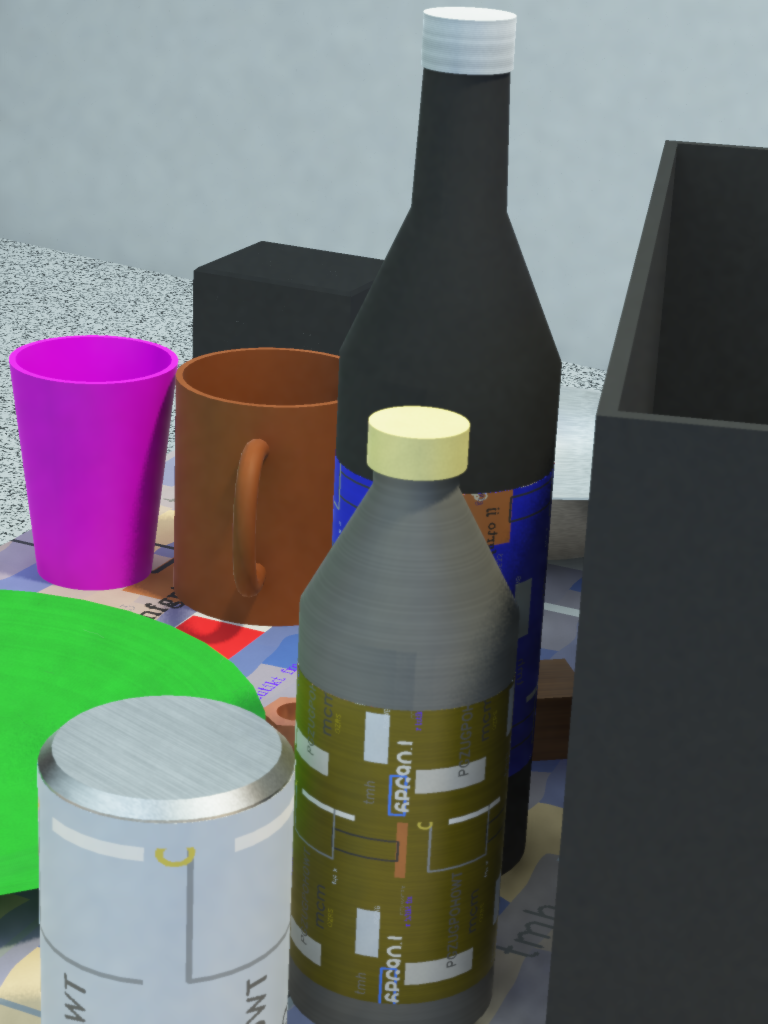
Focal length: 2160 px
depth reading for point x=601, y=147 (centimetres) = 340
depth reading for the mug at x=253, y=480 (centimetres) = 92
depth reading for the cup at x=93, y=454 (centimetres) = 97
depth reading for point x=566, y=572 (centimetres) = 105
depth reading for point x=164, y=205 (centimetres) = 392
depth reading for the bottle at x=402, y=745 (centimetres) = 64
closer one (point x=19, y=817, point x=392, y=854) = point x=392, y=854
